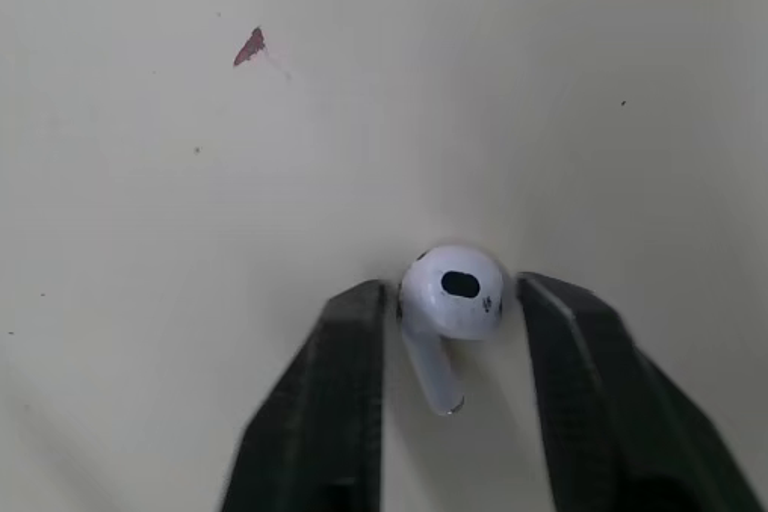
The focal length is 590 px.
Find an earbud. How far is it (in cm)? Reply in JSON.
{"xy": [451, 292], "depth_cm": 9.5}
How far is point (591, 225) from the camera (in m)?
0.099
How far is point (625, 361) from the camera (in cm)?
7.0
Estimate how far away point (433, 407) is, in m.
0.102
